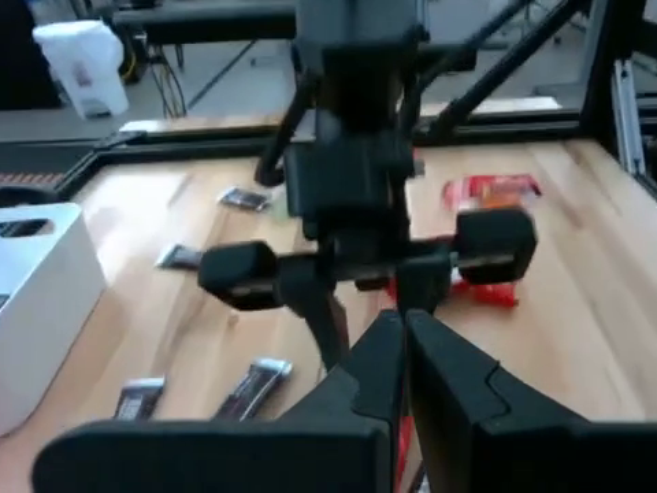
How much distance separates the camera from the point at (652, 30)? About 3216 millimetres.
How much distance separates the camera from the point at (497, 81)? About 572 millimetres.
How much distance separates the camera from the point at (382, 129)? About 259 millimetres.
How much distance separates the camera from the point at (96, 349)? About 385 millimetres.
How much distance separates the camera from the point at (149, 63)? About 1057 millimetres.
